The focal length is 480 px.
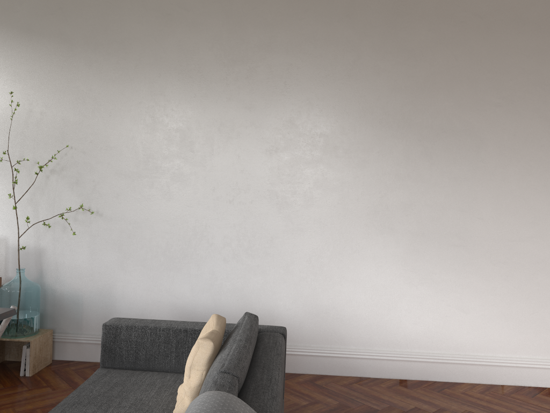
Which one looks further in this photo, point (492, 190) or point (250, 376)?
point (492, 190)

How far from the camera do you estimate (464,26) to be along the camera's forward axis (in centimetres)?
410

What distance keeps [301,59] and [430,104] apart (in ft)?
3.90

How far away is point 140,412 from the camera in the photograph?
2.46 meters

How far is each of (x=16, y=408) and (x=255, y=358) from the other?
6.27 ft

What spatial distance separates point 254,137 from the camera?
4204 mm

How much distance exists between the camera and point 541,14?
4.07 m

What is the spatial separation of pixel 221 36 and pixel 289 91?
77 centimetres

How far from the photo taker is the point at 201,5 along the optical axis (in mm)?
4189

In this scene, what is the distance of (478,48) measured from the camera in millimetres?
4100

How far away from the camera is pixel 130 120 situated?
4244 mm

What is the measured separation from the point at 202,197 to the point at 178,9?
167cm

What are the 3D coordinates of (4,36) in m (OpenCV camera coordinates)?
(-2.43, -1.62, 4.27)

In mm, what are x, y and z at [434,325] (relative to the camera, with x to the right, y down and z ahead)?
(1398, 948, 4180)

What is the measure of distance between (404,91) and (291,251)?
5.59 ft

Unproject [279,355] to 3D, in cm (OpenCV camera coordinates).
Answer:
(2, 78, 268)

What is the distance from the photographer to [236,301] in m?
4.25

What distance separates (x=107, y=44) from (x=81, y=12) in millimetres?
364

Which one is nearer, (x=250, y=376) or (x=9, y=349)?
(x=250, y=376)

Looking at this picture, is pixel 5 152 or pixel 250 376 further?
pixel 5 152

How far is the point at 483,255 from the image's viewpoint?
13.6ft
